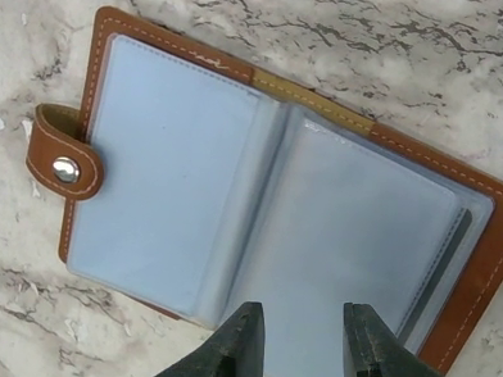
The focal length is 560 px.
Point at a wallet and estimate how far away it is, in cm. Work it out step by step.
Pixel: (252, 196)
Edges: (37, 106), (475, 325)
Size in pixels = √((475 - 37)² + (325 - 106)²) = 490 px
Physical size ≈ 17.1 cm
Depth = focal length · physical size / size in pixels = 560 · 17.1 / 490 = 19.5 cm
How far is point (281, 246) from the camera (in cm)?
18.8
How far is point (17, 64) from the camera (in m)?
0.225
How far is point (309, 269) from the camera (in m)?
0.187
